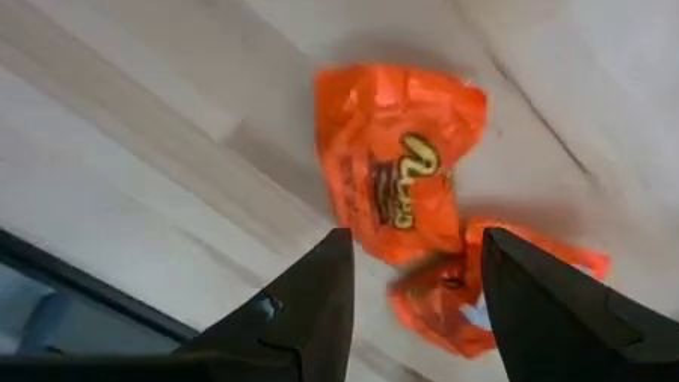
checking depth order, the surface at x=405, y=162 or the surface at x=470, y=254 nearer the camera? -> surface at x=405, y=162
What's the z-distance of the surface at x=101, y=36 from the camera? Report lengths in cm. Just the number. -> 14.8
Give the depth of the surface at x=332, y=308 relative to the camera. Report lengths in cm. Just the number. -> 7.5
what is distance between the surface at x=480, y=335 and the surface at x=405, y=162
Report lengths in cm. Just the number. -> 9.0
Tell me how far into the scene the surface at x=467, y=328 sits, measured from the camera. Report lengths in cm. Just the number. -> 18.9
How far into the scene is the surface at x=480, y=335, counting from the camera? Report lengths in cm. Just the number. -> 18.8
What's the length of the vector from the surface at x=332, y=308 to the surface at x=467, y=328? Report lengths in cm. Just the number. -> 12.9
